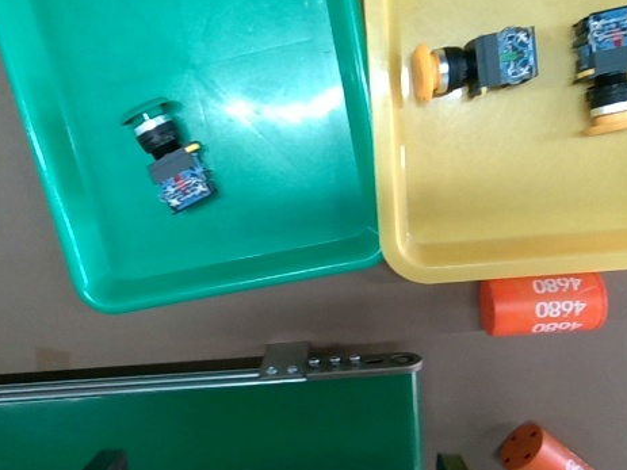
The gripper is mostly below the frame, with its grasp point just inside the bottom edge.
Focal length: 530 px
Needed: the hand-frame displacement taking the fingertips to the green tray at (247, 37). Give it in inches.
1.6 in to the left, 8.1 in up, 9.4 in forward
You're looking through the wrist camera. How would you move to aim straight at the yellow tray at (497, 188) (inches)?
5.8 in to the right, 3.9 in up
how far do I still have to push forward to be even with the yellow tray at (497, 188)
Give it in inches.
approximately 9.6 in
